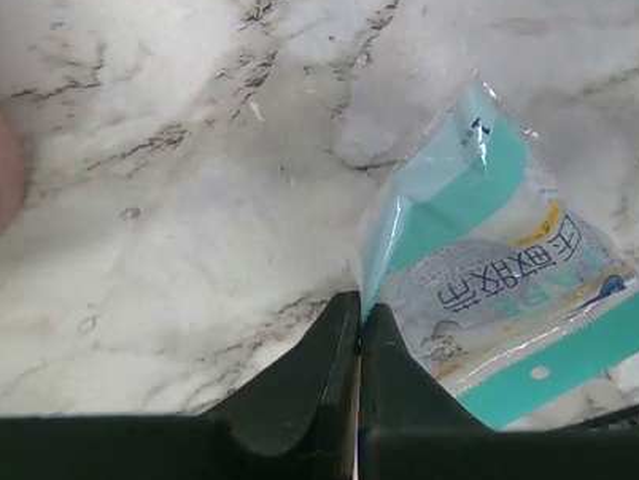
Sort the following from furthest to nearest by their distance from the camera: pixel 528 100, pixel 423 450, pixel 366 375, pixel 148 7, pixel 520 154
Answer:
pixel 528 100, pixel 148 7, pixel 520 154, pixel 366 375, pixel 423 450

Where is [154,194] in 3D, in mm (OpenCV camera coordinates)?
(-51, -14, 200)

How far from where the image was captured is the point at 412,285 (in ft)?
0.465

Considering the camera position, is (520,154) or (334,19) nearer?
(520,154)

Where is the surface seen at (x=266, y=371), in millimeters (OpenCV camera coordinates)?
(-8, 21, 100)

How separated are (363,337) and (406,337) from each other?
0.117 ft

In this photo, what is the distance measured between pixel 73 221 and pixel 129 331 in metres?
0.043

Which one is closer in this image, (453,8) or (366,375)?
(366,375)

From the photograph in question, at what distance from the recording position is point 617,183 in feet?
0.731

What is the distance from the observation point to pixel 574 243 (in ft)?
0.470

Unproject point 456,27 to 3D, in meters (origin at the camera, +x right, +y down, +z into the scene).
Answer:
(0.043, -0.066, 0.190)

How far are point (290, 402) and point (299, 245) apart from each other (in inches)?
5.17

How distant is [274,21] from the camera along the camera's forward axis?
0.597 ft

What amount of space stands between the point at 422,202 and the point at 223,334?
12.3 cm

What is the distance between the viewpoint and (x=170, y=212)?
20.3 centimetres

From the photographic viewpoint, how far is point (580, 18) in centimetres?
19.3

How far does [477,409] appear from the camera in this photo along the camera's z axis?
0.168m

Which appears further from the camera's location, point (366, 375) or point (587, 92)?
point (587, 92)

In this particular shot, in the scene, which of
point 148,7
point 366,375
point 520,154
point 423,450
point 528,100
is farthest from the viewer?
point 528,100

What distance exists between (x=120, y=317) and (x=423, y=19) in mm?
139

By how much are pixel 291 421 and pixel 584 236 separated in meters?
0.097

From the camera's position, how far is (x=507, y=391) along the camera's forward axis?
0.542ft

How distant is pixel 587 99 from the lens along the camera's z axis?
206 millimetres
